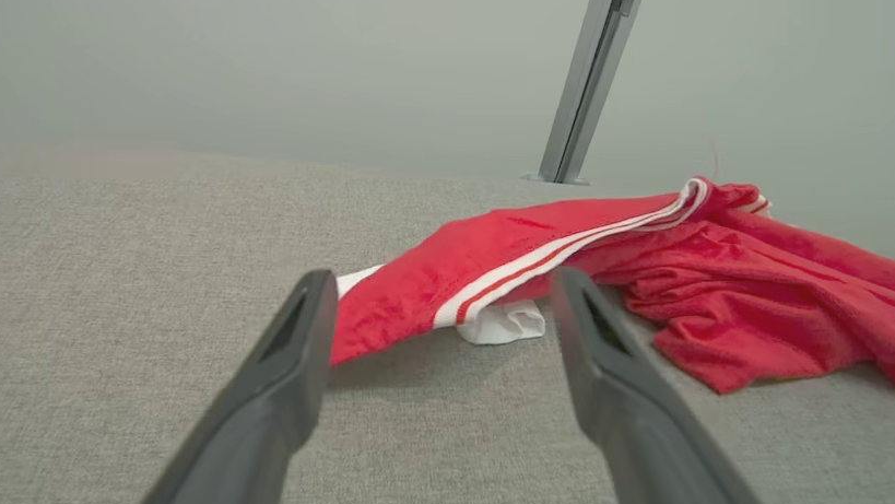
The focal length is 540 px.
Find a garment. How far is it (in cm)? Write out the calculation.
Position in the image: (779, 305)
Opposite edges: (684, 369), (705, 179)
Apparent size = √((705 − 684)² + (369 − 179)²) = 191 px
True size ≈ 9.6 cm
Depth = focal length × true size / apparent size = 540 × 9.6 / 191 = 27.1 cm
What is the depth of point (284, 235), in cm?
31.8
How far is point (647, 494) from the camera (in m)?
0.065
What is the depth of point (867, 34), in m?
0.721
